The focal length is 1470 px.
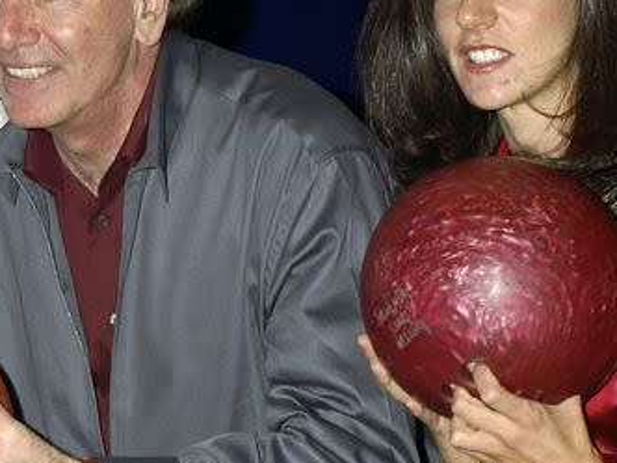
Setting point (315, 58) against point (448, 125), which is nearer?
point (448, 125)

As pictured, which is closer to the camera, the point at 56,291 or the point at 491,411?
the point at 491,411

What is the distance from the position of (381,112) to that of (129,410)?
545mm

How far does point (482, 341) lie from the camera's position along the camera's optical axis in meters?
1.49

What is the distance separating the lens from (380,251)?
5.17 ft

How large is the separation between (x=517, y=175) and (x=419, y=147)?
48cm

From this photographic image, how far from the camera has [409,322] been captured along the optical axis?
152 cm

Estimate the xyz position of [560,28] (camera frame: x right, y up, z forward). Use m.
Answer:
(0.30, 0.24, 1.77)

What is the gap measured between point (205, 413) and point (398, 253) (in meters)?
0.52

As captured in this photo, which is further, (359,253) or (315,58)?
(315,58)

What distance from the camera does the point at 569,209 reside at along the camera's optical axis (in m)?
1.53

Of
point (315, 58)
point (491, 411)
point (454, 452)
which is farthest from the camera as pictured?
point (315, 58)

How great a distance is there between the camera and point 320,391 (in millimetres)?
1828

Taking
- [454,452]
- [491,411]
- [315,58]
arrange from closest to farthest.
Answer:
1. [491,411]
2. [454,452]
3. [315,58]

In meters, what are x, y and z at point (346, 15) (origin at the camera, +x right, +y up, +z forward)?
(0.10, 0.56, 3.82)

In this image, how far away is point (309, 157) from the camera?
6.26 ft

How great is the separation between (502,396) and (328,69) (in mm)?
2336

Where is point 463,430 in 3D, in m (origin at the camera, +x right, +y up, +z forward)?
(0.16, -0.21, 1.55)

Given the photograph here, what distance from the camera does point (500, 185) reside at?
5.05 feet

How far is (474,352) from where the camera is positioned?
1.50 m

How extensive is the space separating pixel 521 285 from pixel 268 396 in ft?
1.67

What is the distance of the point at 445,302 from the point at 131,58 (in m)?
0.74

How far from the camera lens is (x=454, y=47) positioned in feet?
5.87
